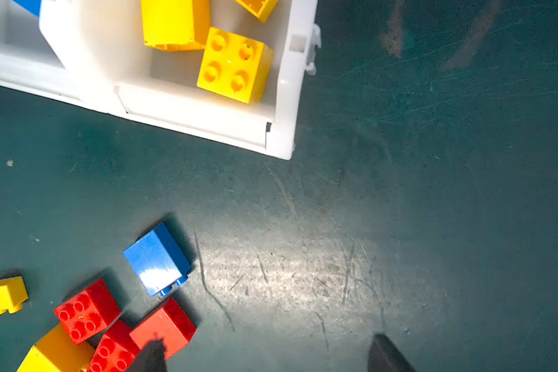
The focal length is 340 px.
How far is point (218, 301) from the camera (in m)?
0.261
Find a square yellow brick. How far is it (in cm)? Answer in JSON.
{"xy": [58, 359], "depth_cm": 26.6}
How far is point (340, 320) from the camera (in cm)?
24.4
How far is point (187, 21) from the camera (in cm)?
20.0
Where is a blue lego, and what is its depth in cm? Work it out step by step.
Pixel: (160, 264)
Opposite edges: (142, 237), (175, 287)
Span in pixels = √((175 − 142)² + (287 − 237)²) = 60 px
Physical span ≈ 4.2 cm
Distance from the camera = focal length × physical span / span in pixels = 340 × 4.2 / 60 = 23.8 cm
